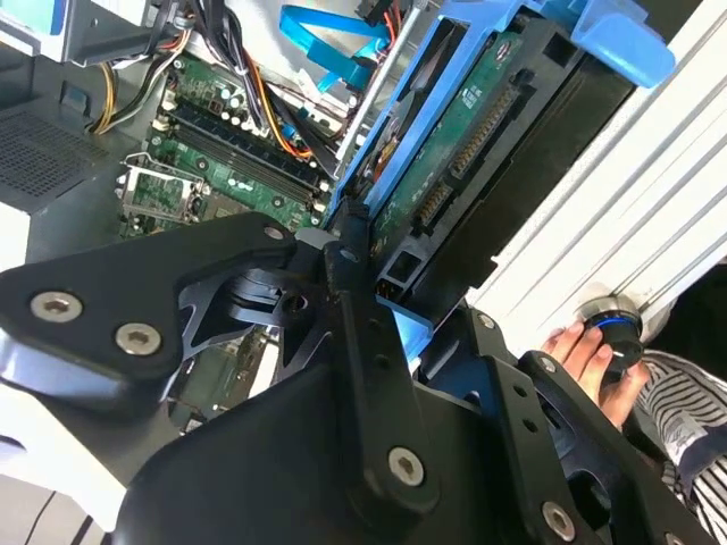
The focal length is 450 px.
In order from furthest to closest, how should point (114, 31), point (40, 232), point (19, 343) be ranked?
point (40, 232) → point (114, 31) → point (19, 343)

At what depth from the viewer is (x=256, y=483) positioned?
0.06 m

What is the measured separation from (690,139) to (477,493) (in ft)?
1.45

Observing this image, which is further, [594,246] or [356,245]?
[594,246]

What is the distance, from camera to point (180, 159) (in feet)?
1.34

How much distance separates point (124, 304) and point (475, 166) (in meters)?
0.08

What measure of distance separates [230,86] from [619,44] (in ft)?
1.12

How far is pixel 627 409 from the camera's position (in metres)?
0.50

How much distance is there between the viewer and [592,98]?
0.314ft

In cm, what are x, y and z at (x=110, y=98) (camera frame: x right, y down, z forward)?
(-20.2, -13.7, 35.7)

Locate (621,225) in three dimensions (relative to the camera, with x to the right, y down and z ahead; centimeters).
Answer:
(25.6, -4.3, 43.9)

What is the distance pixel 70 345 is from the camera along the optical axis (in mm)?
63

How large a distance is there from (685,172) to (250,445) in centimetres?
47.7

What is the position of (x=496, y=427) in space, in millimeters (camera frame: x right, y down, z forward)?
(26, 31, 86)

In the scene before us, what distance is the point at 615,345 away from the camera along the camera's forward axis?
450 mm

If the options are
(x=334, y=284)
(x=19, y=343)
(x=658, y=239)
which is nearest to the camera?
(x=19, y=343)

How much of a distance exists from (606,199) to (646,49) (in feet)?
1.26

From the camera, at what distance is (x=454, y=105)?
121mm

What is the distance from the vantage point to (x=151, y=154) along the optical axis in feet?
1.32

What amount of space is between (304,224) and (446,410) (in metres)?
0.36

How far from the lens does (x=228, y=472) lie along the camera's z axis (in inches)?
2.38

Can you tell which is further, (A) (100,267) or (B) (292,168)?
(B) (292,168)
